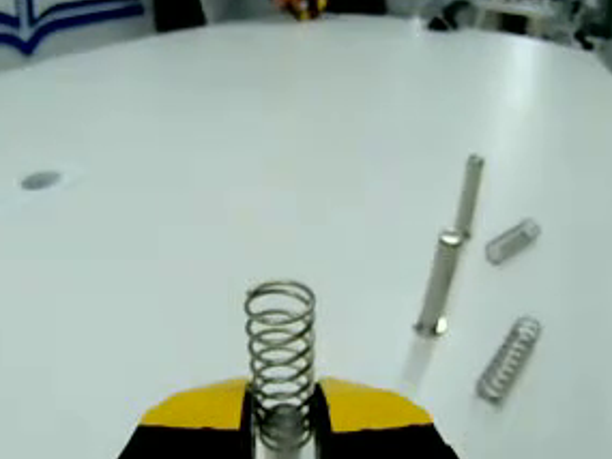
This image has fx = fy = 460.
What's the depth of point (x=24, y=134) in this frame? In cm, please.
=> 45.2 cm
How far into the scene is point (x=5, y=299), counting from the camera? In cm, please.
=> 22.4 cm
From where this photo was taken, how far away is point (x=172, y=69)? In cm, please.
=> 73.5 cm
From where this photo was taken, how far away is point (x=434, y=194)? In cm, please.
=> 35.9 cm
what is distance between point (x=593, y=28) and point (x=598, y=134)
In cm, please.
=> 558.7 cm
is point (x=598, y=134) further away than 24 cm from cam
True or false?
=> true
